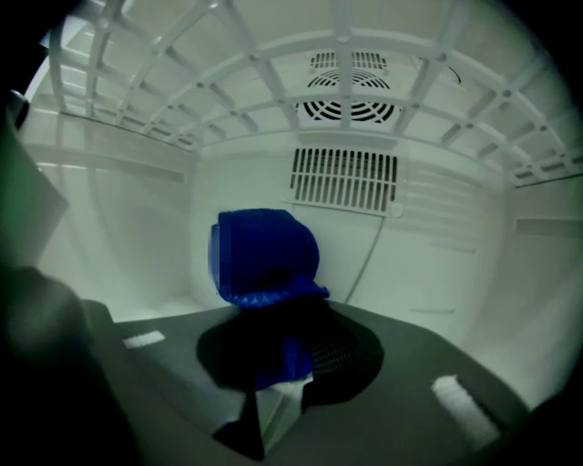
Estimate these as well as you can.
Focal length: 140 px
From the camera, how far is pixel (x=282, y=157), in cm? 12 cm
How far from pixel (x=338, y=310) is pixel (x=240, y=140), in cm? 18 cm
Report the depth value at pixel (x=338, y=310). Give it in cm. 8 cm
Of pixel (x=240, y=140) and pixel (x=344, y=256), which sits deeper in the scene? pixel (x=240, y=140)
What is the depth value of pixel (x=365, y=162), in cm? 10 cm
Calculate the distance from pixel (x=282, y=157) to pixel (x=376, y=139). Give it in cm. 8 cm
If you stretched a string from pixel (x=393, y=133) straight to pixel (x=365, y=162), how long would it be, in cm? 3 cm
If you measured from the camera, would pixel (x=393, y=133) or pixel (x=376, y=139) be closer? pixel (x=393, y=133)
